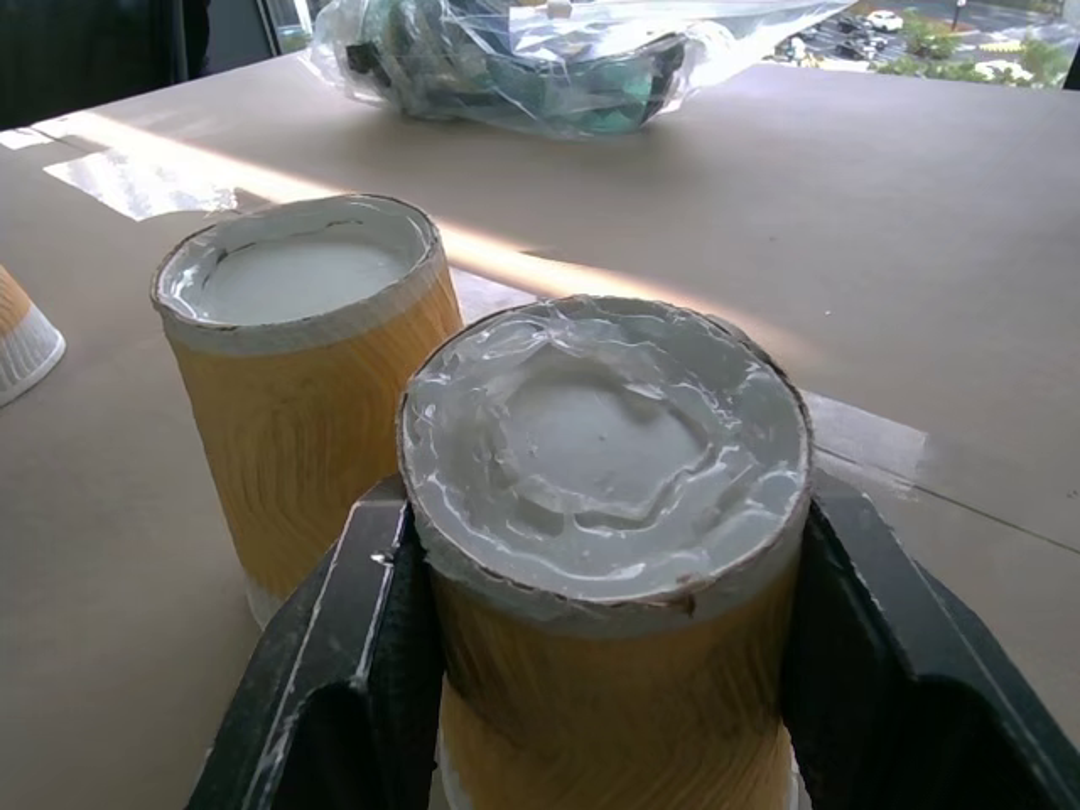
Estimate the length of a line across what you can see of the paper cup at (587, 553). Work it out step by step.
Real span ≈ 3.9 cm
Endpoints: (427, 553), (797, 553)
Span in the image = 797 − 427 = 370 px
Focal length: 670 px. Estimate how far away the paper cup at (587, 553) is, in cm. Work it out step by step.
Depth = focal length × real span / span in the image = 670 × 3.9 / 370 = 7.1 cm
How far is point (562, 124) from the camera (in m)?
0.396
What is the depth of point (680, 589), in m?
0.061
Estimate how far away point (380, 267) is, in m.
0.119
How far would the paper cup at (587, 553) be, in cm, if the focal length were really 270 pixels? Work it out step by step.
Depth = focal length × real span / span in the image = 270 × 3.9 / 370 = 2.8 cm
